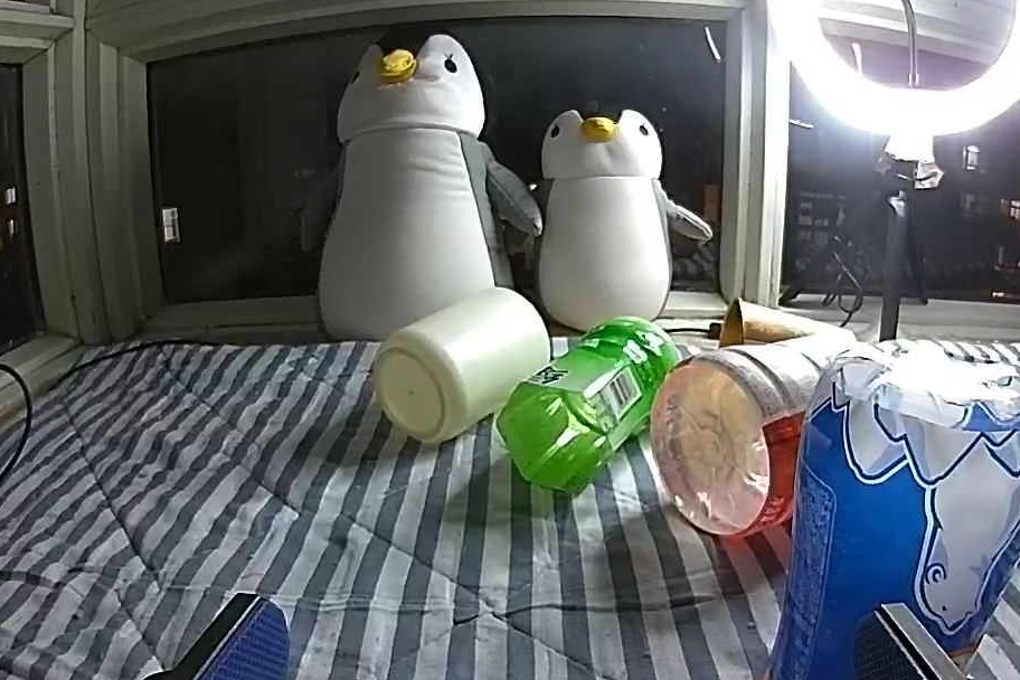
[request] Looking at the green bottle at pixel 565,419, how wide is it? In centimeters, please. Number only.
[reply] 5.5
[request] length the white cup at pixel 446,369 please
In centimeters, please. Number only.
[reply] 11.6
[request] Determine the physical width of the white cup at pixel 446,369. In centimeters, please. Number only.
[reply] 6.9
